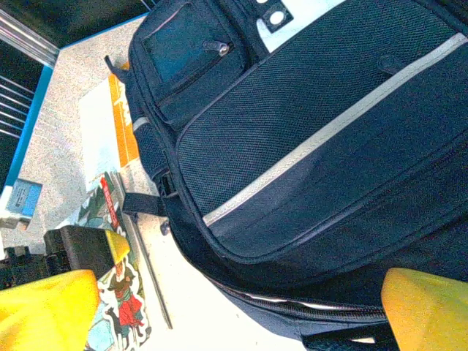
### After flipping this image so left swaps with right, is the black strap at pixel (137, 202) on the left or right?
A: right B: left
A

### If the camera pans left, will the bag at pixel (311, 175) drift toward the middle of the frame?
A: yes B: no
B

